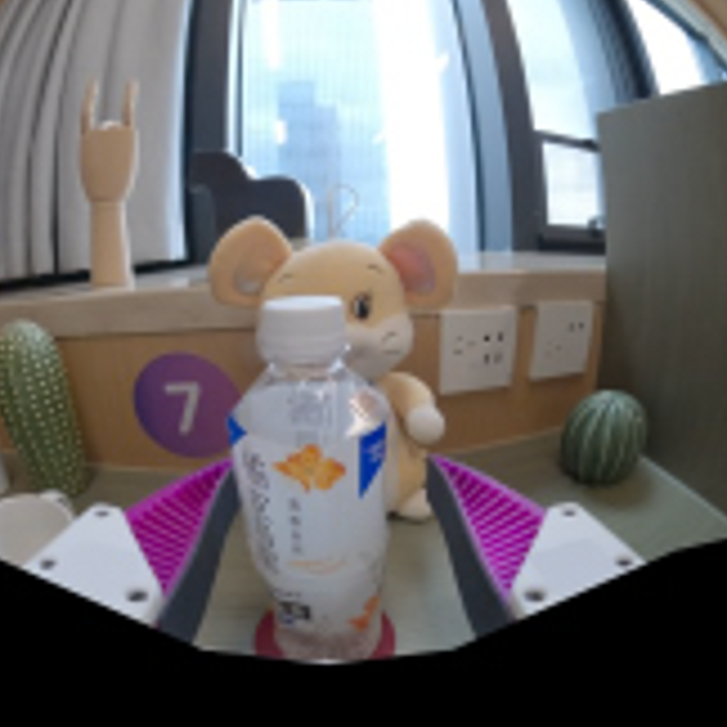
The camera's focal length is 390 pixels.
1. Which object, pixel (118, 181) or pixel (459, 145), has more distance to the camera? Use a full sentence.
Between pixel (459, 145) and pixel (118, 181), the one that lies farther from the camera is pixel (459, 145).
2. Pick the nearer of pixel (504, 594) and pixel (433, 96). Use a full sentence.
Of the two, pixel (504, 594) and pixel (433, 96), the one nearest the camera is pixel (504, 594).
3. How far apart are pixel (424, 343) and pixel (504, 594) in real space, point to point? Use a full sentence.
Measured point to point, pixel (424, 343) and pixel (504, 594) are 0.327 m apart.
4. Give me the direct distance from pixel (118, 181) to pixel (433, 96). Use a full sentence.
Pixel (118, 181) and pixel (433, 96) sit about 0.907 m from each other.
